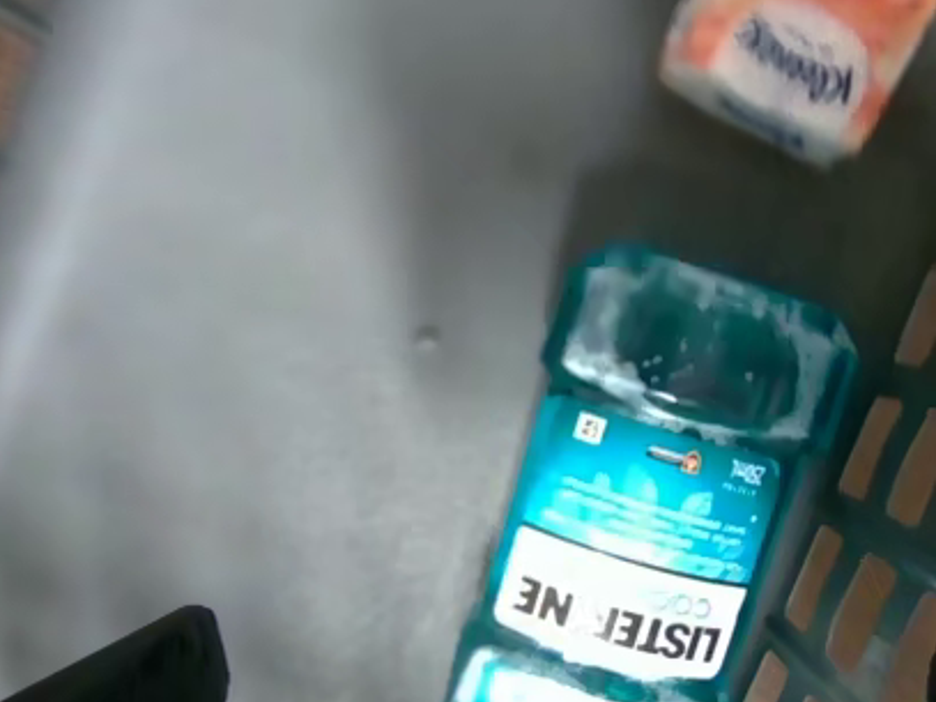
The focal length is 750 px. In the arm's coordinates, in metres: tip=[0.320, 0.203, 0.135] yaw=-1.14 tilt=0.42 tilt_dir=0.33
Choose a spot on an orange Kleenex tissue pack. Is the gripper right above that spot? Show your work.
Orange Kleenex tissue pack: pixel (810, 40)
Going straight down, the gripper lands at: (553, 511)
Error right in the image ≈ 0.064 m
Error up in the image ≈ 0.118 m
Image right, in the arm's axes = (cos(yaw), sin(yaw)) = (cos(-1.14), sin(-1.14)) = (0.418, -0.909)
Image up, in the arm's axes = (-sin(yaw), cos(yaw)) = (0.909, 0.418)
Move = error right × image right + error up × image up = 0.064 × (0.418, -0.909) + 0.118 × (0.909, 0.418) = (0.134, -0.009) m
New position = tip + move = (0.320, 0.203) + (0.134, -0.009) = (0.454, 0.194) m
Distance to move = √(0.134² + (-0.009)²) = 0.134 m
Lined up (within 0.02 m)? 0.134 ≥ 0.02, so no
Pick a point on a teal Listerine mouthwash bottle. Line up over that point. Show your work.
Teal Listerine mouthwash bottle: pixel (654, 525)
Going straight down, the gripper lands at: (553, 511)
Error right in the image ≈ 0.024 m
Error up in the image ≈ -0.003 m
Image right, in the arm's axes = (cos(yaw), sin(yaw)) = (cos(-1.14), sin(-1.14)) = (0.418, -0.909)
Image up, in the arm's axes = (-sin(yaw), cos(yaw)) = (0.909, 0.418)
Move = error right × image right + error up × image up = 0.024 × (0.418, -0.909) + (-0.003) × (0.909, 0.418) = (0.007, -0.023) m
New position = tip + move = (0.320, 0.203) + (0.007, -0.023) = (0.327, 0.180) m
Distance to move = √(0.007² + (-0.023)²) = 0.024 m
Already lined up (within 0.02 m)? 0.024 ≥ 0.02, so no
